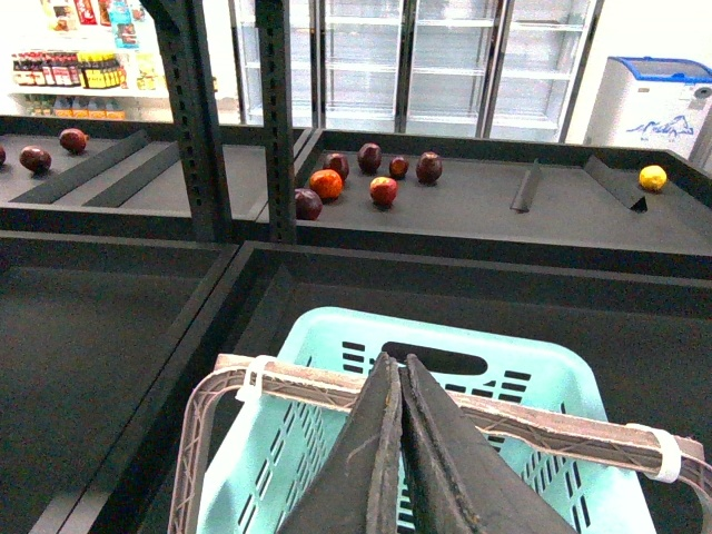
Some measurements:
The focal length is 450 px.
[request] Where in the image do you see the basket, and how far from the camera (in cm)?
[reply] (534, 373), 43 cm
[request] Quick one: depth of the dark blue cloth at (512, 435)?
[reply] I can't find the dark blue cloth in this picture.
